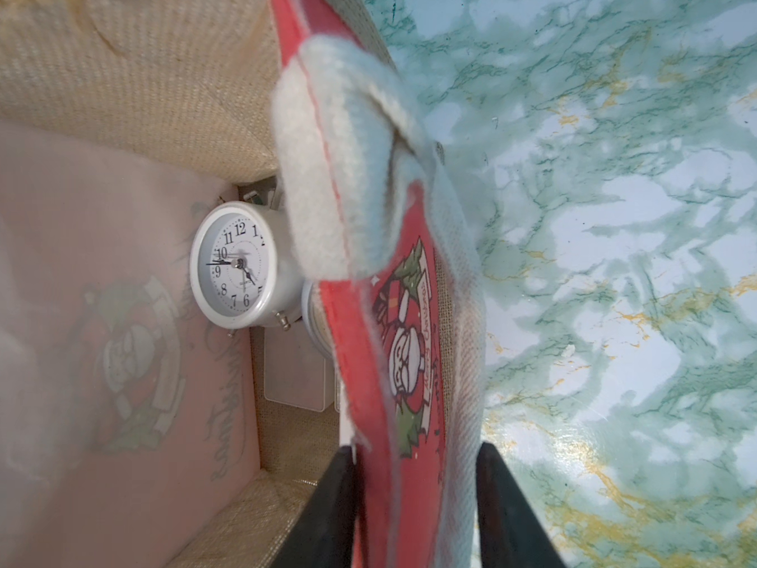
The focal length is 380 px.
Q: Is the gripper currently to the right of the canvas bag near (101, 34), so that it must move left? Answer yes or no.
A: Yes
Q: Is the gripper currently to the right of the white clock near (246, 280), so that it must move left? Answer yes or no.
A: Yes
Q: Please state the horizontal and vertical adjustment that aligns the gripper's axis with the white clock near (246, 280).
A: Left: 10.6 cm and down: 4.0 cm
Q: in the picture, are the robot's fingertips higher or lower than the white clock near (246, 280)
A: Lower
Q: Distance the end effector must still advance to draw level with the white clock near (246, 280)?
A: Around 15.6 cm
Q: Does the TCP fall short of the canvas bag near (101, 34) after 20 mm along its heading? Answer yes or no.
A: Yes
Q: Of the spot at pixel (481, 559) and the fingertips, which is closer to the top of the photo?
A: The fingertips
